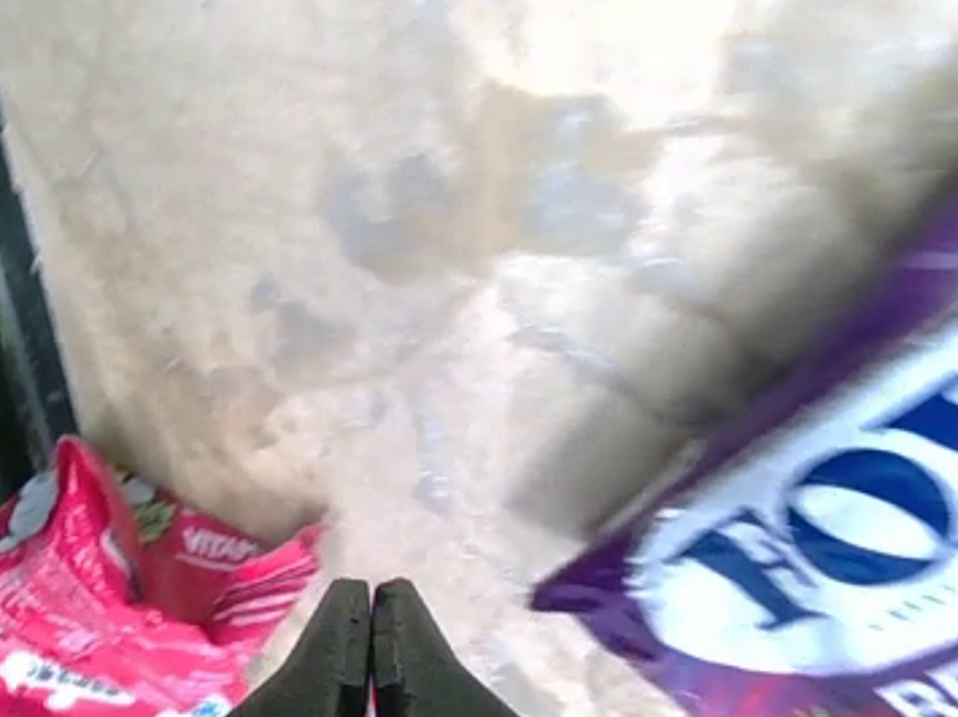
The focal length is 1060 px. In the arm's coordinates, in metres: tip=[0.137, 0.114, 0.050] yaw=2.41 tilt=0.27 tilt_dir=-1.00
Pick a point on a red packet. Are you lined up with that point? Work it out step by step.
Red packet: pixel (95, 621)
Where the gripper would land: (439, 394)
Offset right in the image ~ -0.058 m
Offset up in the image ~ -0.042 m
Image right, in the arm's axes = (cos(yaw), sin(yaw)) = (cos(2.41), sin(2.41)) = (-0.744, 0.668)
Image up, in the arm's axes = (-sin(yaw), cos(yaw)) = (-0.668, -0.744)
Move = offset right * image right + offset up * image up = -0.058 * (-0.744, 0.668) + (-0.042) * (-0.668, -0.744) = (0.071, -0.007) m
New position = tip + move = (0.137, 0.114) + (0.071, -0.007) = (0.208, 0.107) m
Distance to move = sqrt(0.071**2 + (-0.007)**2) = 0.071 m
Lined up (within 0.02 m)? 0.071 >= 0.02, so no
